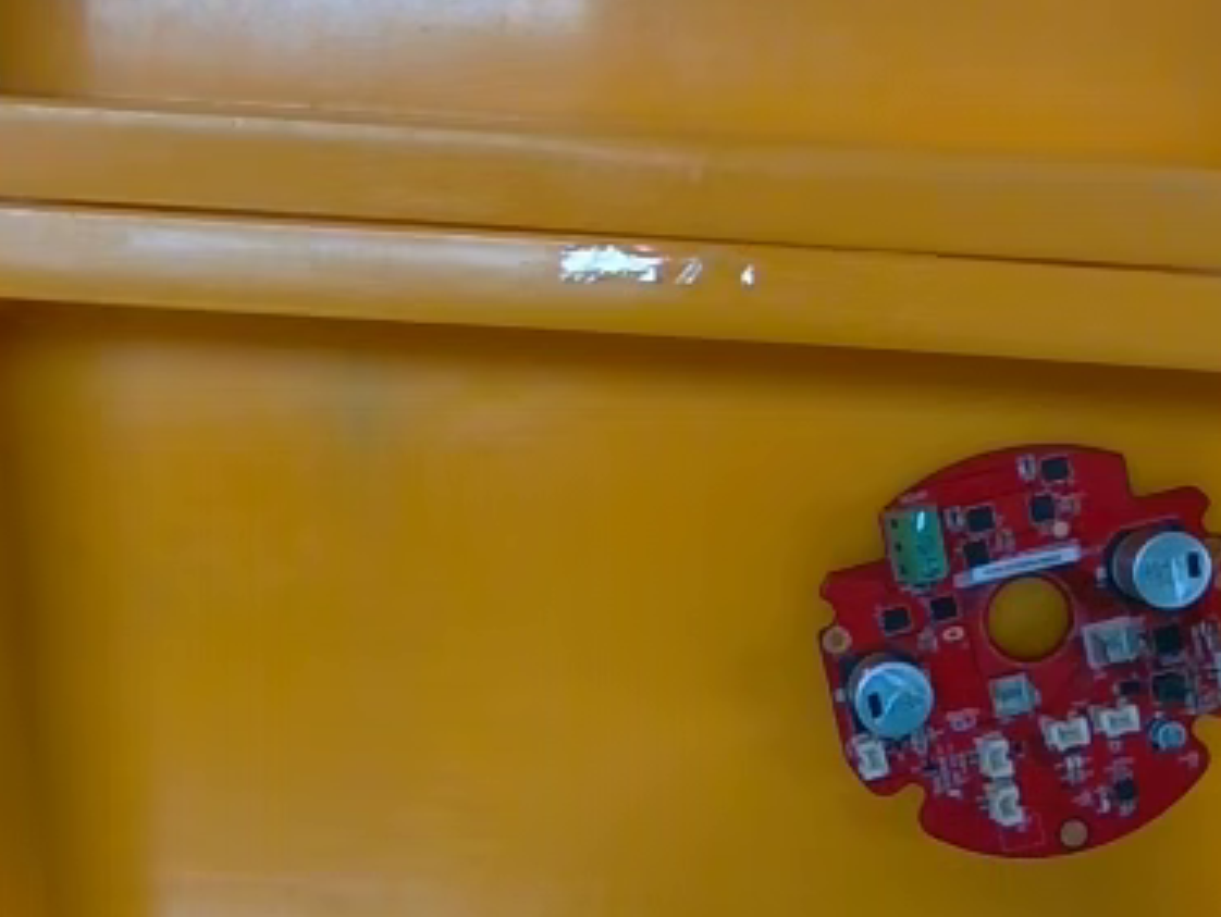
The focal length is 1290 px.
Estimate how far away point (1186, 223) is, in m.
0.202
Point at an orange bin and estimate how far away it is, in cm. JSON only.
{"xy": [399, 311], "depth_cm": 21.0}
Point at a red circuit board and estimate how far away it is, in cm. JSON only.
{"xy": [1108, 732], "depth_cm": 28.2}
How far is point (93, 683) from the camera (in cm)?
29.5
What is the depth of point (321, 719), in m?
0.297
